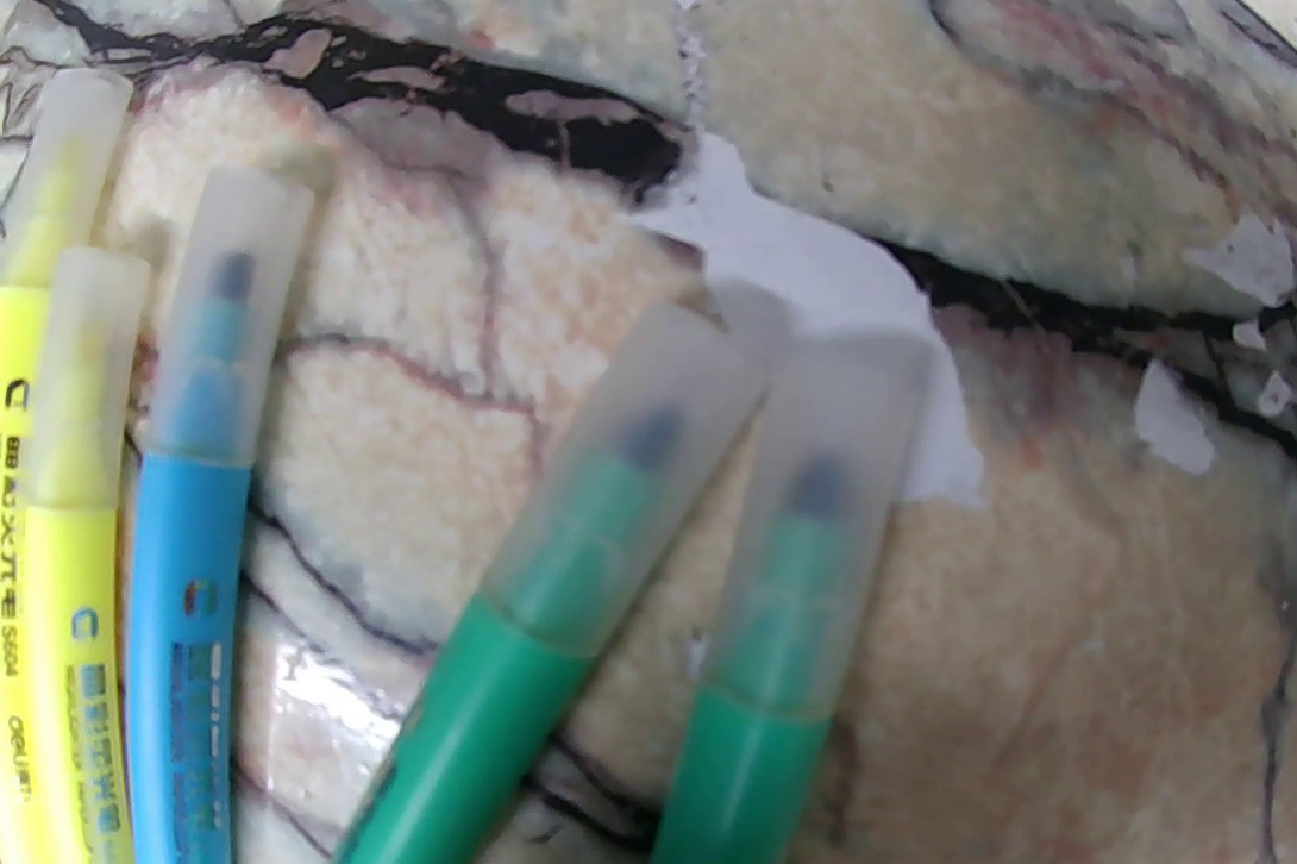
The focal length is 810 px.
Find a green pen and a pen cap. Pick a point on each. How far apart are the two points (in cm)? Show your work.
Green pen: pixel (674, 399), depth ~ 8.9 cm
Pen cap: pixel (219, 336), depth ~ 8.1 cm
Difference across the image ~ 5.5 cm
Depth difference = 8.9 - 8.1 = 0.8 cm
Total distance = sqrt(difference across the image**2 + depth difference**2) = sqrt(5.5**2 + 0.8**2) = 5.6 cm
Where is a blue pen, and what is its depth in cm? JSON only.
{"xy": [251, 217], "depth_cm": 8.2}
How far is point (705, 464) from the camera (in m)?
0.09
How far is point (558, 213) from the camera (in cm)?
8.9
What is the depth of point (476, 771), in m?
0.08
